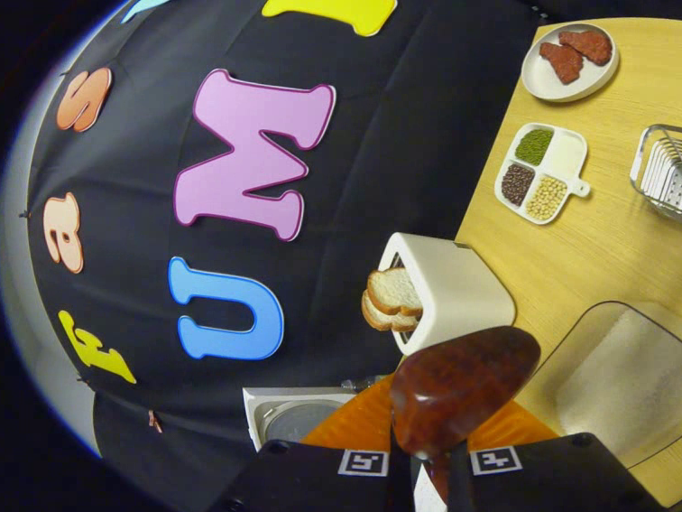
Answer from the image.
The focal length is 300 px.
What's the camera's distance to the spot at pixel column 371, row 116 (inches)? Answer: 21.1
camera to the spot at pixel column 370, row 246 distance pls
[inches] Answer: 26.0
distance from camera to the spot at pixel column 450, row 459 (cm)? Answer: 6.5
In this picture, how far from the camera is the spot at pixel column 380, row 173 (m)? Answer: 0.591
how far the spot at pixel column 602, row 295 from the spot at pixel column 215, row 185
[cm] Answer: 70.4
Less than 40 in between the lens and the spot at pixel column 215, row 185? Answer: Yes
